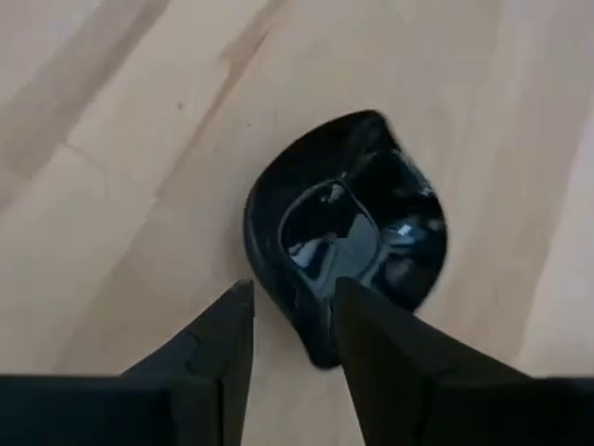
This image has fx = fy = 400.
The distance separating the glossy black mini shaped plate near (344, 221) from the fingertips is 5.3 centimeters.
